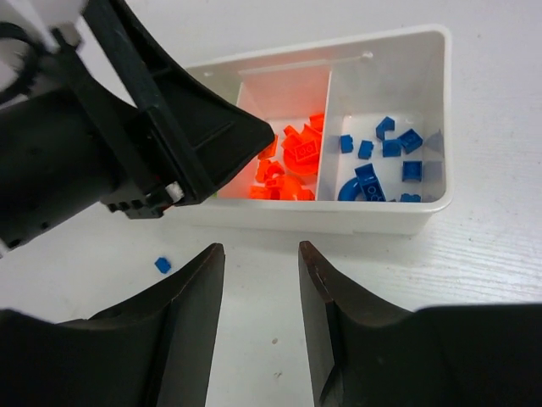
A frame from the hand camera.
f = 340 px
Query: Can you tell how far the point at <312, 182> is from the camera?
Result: Depth: 324 millimetres.
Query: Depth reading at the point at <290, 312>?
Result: Looks like 298 millimetres.
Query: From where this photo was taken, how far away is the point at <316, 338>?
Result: Close to 87 millimetres.
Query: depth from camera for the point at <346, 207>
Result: That's 213 millimetres.
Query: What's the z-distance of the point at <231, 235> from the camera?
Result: I'd say 346 millimetres.
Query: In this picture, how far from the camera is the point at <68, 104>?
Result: About 146 millimetres.
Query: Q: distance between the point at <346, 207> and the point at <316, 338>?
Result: Around 136 millimetres.
